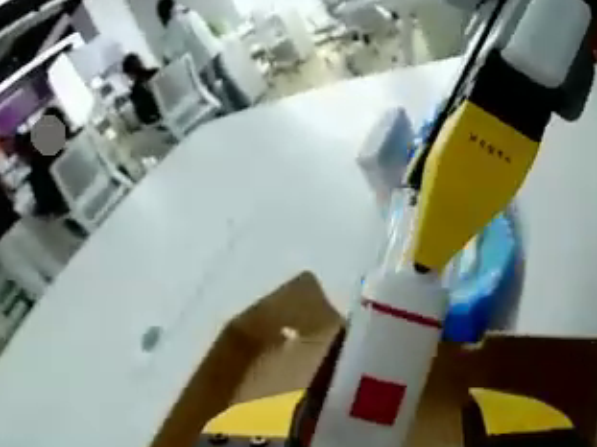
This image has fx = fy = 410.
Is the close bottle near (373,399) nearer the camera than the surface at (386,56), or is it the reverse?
the close bottle near (373,399)
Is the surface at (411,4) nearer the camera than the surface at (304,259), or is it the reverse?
the surface at (304,259)
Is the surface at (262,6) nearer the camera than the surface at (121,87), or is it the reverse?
the surface at (121,87)
